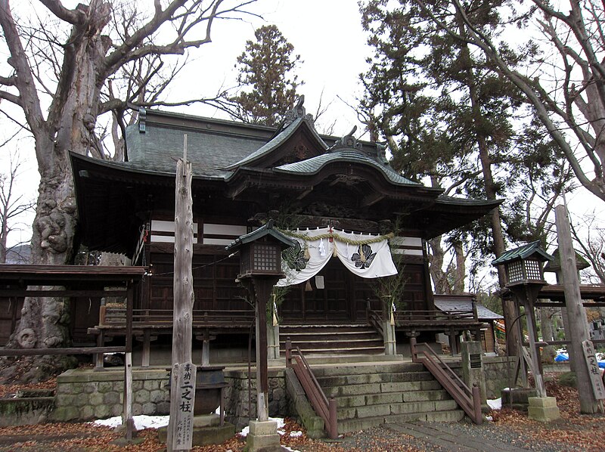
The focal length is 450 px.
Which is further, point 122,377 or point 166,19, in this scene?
point 166,19

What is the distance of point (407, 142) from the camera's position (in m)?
20.6

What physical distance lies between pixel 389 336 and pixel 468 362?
8.09 feet

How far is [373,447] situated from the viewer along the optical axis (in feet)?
21.9

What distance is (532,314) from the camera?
9922mm

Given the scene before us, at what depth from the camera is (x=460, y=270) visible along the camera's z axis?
28.0 meters

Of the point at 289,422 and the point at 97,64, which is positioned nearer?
the point at 289,422

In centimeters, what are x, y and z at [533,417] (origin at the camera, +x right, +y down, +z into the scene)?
(473, 392, 914)

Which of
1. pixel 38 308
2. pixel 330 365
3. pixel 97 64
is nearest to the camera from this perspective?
pixel 330 365

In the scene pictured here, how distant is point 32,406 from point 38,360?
403 cm

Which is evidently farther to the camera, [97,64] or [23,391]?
[97,64]

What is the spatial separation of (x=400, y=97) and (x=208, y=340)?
52.2 feet

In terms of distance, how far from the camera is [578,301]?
9.91 m

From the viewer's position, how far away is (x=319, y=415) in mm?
7594

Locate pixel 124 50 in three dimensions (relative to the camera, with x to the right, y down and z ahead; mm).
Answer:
(-6489, -6407, 16281)

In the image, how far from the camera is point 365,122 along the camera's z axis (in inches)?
957

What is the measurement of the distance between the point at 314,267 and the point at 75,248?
7744 mm

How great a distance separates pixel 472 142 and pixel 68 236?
47.7 feet

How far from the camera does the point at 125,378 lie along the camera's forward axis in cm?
777

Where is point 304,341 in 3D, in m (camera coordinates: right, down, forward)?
(0.05, 2.90, 11.22)

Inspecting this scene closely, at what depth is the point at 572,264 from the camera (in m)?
10.1

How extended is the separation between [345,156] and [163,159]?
17.9 feet

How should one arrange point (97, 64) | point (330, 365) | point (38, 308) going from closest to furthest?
1. point (330, 365)
2. point (38, 308)
3. point (97, 64)
